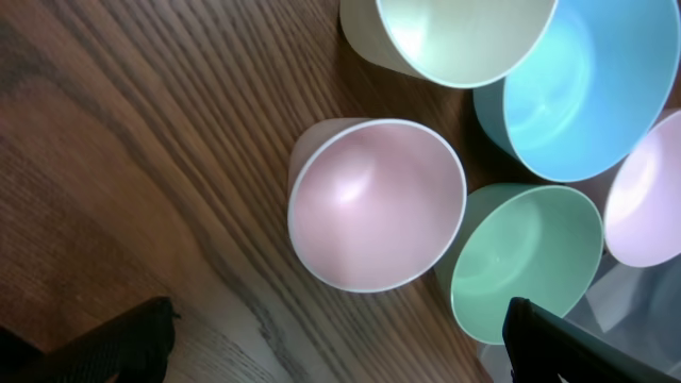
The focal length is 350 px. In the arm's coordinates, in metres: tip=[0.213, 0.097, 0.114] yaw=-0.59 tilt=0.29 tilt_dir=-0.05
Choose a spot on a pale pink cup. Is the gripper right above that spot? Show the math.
Pale pink cup: pixel (377, 180)
Where the gripper would land: (308, 237)
Offset right in the picture ≈ 0.054 m
Offset up in the picture ≈ 0.002 m
Picture right, in the arm's axes = (cos(yaw), sin(yaw)) = (cos(-0.59), sin(-0.59)) = (0.831, -0.556)
Picture up, in the arm's axes = (-sin(yaw), cos(yaw)) = (0.556, 0.831)
Move = offset right * picture right + offset up * picture up = 0.054 * (0.831, -0.556) + 0.002 * (0.556, 0.831) = (0.046, -0.028) m
New position = tip + move = (0.213, 0.097) + (0.046, -0.028) = (0.259, 0.069) m
Length of the move = sqrt(0.046^2 + (-0.028)^2) = 0.054 m
Lined up (within 0.02 m)? 0.054 >= 0.02, so no
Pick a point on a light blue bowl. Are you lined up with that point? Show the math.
Light blue bowl: pixel (568, 113)
Where the gripper would land: (308, 237)
Offset right in the picture ≈ 0.202 m
Offset up in the picture ≈ 0.041 m
Picture right, in the arm's axes = (cos(yaw), sin(yaw)) = (cos(-0.59), sin(-0.59)) = (0.831, -0.556)
Picture up, in the arm's axes = (-sin(yaw), cos(yaw)) = (0.556, 0.831)
Move = offset right * picture right + offset up * picture up = 0.202 * (0.831, -0.556) + 0.041 * (0.556, 0.831) = (0.191, -0.078) m
New position = tip + move = (0.213, 0.097) + (0.191, -0.078) = (0.404, 0.019) m
Length of the move = sqrt(0.191^2 + (-0.078)^2) = 0.206 m
Lined up (within 0.02 m)? 0.206 >= 0.02, so no
